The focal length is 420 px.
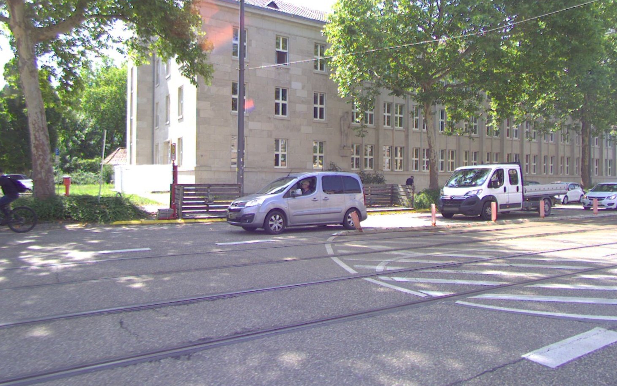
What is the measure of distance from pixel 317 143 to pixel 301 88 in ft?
13.8

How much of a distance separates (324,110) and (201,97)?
960 centimetres

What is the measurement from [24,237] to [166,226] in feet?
13.4

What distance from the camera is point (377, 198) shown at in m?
25.9

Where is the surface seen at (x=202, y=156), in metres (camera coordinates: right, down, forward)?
(-6.81, -2.21, 26.20)

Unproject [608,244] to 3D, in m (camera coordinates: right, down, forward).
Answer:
(6.75, 1.11, 9.96)

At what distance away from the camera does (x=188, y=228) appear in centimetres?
1205

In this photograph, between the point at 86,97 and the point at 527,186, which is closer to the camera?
the point at 527,186

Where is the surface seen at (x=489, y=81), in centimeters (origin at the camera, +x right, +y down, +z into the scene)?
(1026, -608, 2415)

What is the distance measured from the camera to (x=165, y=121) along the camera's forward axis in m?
31.7

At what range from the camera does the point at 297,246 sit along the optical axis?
9000mm

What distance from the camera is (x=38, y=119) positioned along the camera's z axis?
1339 centimetres

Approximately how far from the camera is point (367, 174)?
29029 mm

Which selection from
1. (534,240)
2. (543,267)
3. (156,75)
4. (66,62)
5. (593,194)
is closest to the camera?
(543,267)

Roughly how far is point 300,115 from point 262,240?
2134cm

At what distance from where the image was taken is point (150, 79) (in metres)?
35.6

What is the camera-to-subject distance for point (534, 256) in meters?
8.37

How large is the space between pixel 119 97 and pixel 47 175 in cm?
5455

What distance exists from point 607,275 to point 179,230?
9.52 metres

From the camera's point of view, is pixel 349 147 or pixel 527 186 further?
pixel 349 147

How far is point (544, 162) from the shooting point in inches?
1897

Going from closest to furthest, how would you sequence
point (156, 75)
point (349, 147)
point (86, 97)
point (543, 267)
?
point (543, 267)
point (349, 147)
point (156, 75)
point (86, 97)

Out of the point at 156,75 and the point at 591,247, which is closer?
the point at 591,247
